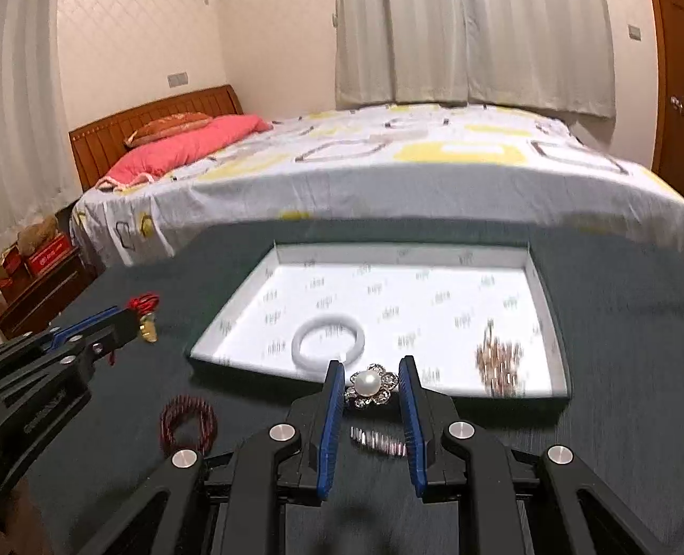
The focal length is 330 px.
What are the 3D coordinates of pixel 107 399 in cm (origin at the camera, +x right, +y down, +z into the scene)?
(-27.0, 13.2, 27.8)

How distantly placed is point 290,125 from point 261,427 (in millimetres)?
1669

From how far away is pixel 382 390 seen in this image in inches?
4.86

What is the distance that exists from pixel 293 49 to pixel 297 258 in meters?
2.001

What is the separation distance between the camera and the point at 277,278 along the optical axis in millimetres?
418

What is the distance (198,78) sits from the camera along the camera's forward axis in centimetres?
176.8

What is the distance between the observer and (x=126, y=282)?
50.9 centimetres

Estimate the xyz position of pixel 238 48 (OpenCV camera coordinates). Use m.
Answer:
(-0.786, -1.647, 1.831)

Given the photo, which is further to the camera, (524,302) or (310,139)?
(310,139)

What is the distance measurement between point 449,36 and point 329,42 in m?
0.758

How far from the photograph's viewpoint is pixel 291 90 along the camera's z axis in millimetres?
1919

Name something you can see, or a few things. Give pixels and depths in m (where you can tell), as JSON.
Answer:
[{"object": "pearl flower brooch", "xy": [370, 385], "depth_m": 0.122}, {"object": "white bangle", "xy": [328, 342]}, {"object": "dark red bead bracelet", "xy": [189, 424]}, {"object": "tray", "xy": [557, 360], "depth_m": 0.208}]

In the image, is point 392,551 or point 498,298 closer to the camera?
point 392,551

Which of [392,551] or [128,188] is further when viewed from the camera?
[128,188]

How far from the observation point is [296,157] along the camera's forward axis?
803mm

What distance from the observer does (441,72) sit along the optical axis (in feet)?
4.867

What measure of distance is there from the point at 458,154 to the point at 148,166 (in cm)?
116.2

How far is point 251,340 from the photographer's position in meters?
0.325
